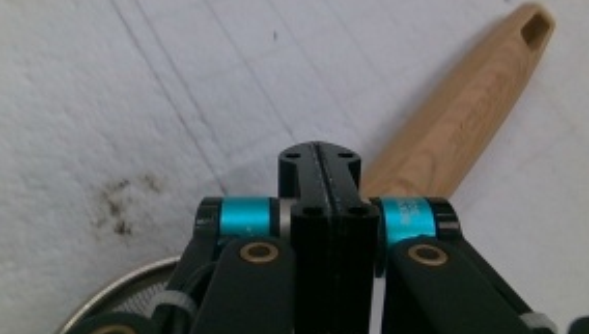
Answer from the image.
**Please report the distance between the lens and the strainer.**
9.8 cm

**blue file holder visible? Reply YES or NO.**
NO

